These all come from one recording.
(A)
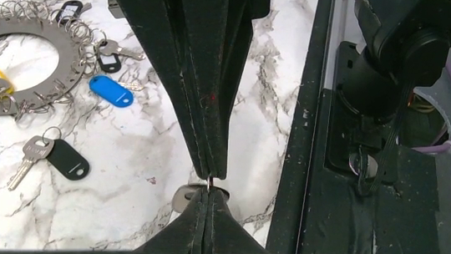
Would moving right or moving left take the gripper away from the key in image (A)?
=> Right.
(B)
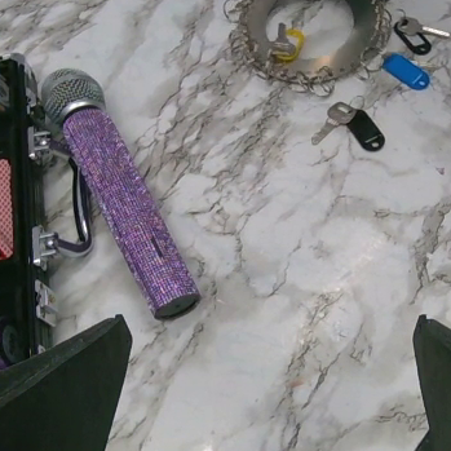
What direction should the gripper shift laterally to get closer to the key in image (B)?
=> Right.
